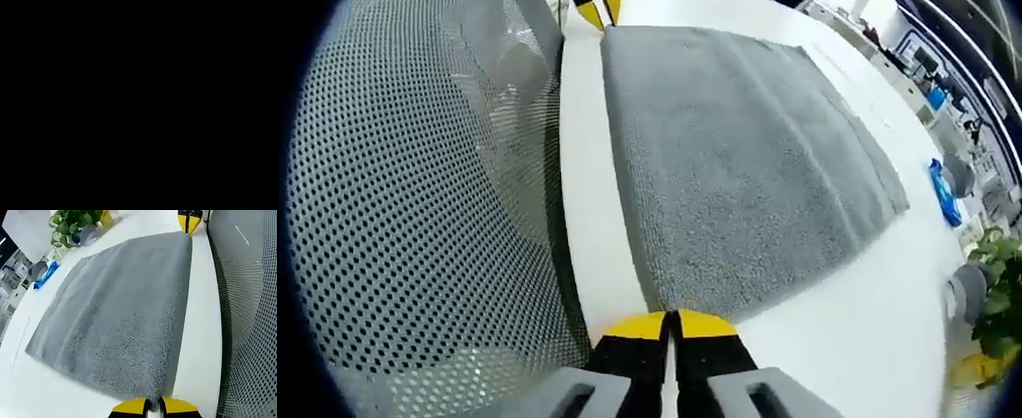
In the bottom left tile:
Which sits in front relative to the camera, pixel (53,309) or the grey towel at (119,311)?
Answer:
grey towel at (119,311)
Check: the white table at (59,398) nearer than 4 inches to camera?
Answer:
nope
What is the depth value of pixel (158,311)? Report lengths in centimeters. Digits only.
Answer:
17
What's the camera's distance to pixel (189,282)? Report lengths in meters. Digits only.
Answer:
0.19
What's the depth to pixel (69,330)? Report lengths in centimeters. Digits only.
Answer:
23
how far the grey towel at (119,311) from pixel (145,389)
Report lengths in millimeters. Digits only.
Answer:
114
